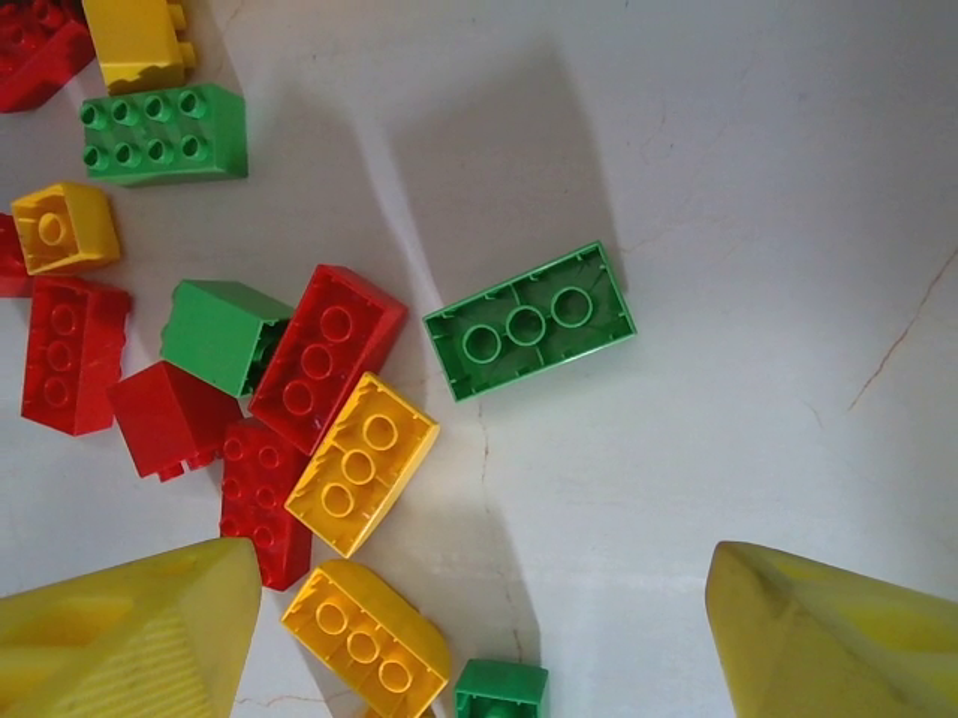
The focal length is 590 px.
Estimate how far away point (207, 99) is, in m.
0.219
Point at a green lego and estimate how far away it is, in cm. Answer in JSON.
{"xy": [225, 328], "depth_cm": 21.2}
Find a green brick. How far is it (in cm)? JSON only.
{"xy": [563, 310], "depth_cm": 19.1}
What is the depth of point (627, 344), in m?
0.203
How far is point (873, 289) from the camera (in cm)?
18.1
